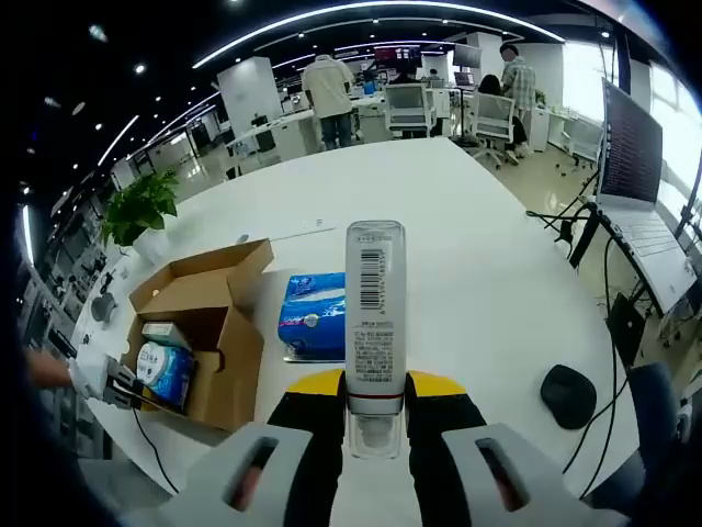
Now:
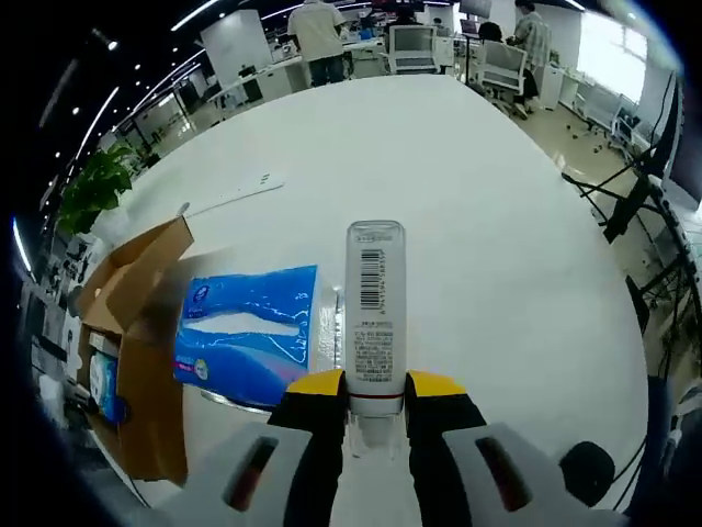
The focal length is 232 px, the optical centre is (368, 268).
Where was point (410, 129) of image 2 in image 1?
[422, 190]
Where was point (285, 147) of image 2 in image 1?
[332, 200]
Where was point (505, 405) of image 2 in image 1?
[496, 338]
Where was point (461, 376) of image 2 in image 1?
[467, 322]
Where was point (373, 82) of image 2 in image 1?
[388, 148]
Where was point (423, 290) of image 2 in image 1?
[440, 282]
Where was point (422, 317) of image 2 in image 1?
[441, 295]
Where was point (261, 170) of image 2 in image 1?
[317, 216]
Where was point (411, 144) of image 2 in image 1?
[424, 201]
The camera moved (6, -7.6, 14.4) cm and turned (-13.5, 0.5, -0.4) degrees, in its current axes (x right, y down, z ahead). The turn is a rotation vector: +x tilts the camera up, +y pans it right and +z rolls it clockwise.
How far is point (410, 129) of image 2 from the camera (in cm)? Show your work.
Same point in image 1: (422, 190)
Lens distortion: too large to triangulate
Depth by eye ~ 34.2 cm
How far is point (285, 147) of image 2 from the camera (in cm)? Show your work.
Same point in image 1: (332, 200)
Lens distortion: too large to triangulate
Depth by eye ~ 36.9 cm
